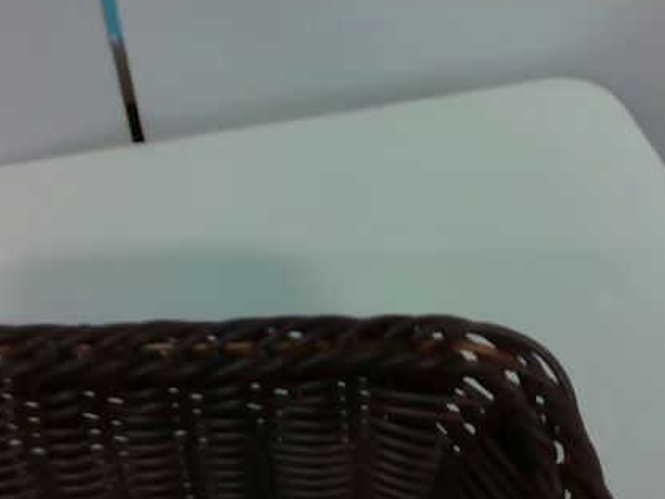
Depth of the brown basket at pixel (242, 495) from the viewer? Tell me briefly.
It's about 15.0 inches away.
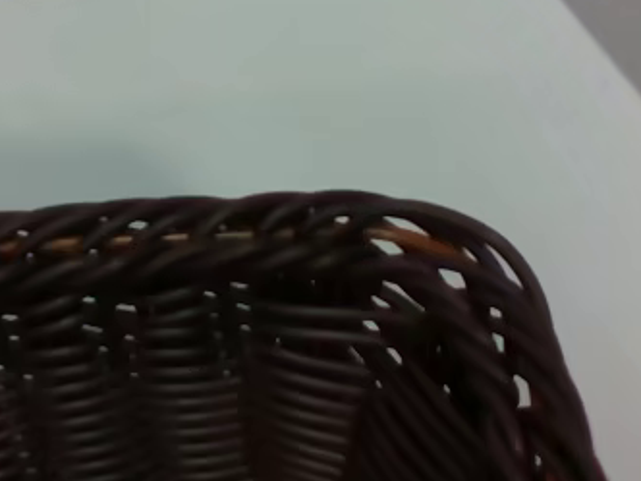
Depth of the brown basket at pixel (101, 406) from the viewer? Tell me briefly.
It's about 13.3 inches away.
